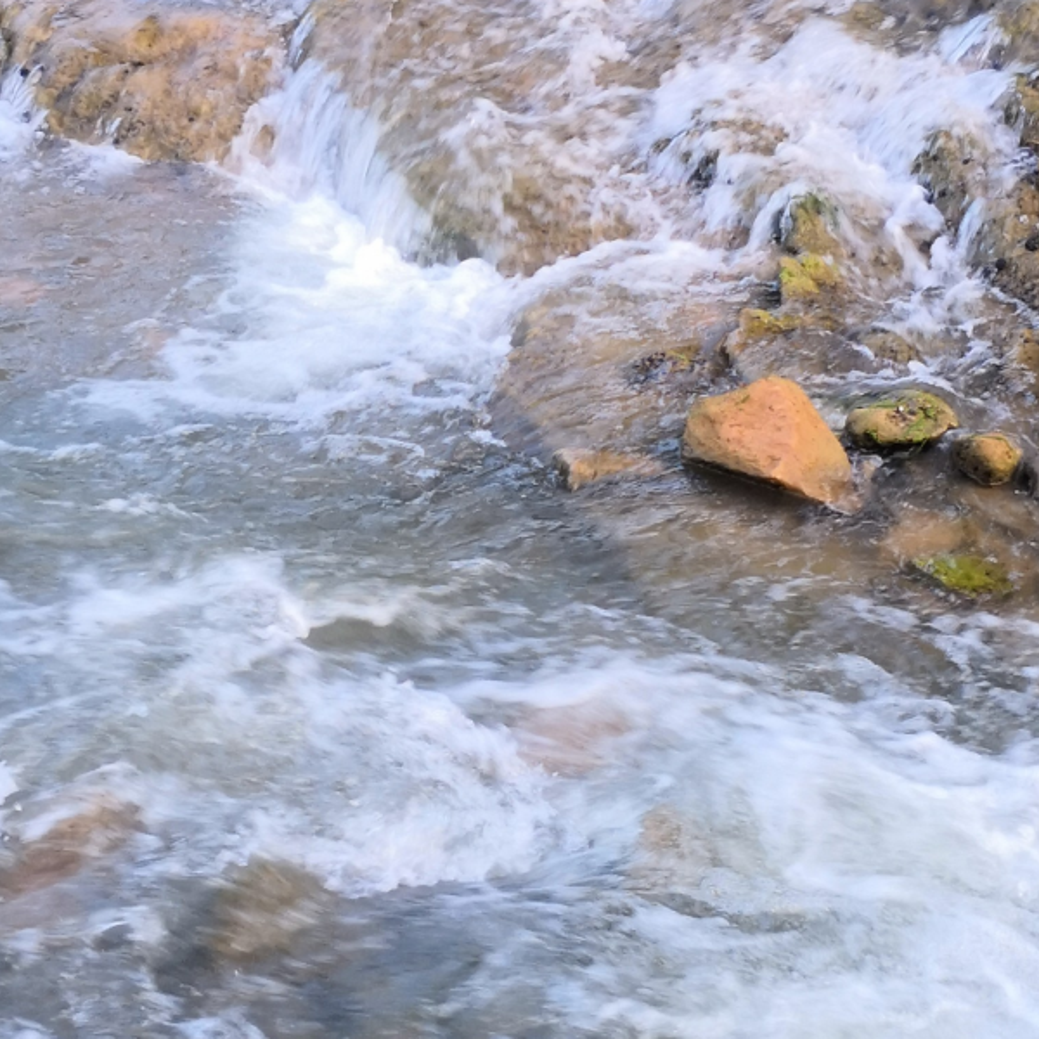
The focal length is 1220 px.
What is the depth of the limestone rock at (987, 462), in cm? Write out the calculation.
Edge pixels: (951, 456), (1022, 456)
Actual size ~ 27.7 cm
Apparent size = 1022 - 951 = 71 px
Depth = focal length * actual size / apparent size = 1220 * 27.7 / 71 = 476.0 cm
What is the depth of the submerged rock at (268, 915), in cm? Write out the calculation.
Edge pixels: (210, 911), (326, 911)
Actual size ~ 30.1 cm
Apparent size = 326 - 210 = 116 px
Depth = focal length * actual size / apparent size = 1220 * 30.1 / 116 = 316.6 cm
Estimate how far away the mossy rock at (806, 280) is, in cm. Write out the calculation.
Edge pixels: (778, 278), (841, 278)
Actual size ~ 31.0 cm
Apparent size = 841 - 778 = 63 px
Depth = focal length * actual size / apparent size = 1220 * 31.0 / 63 = 600.3 cm
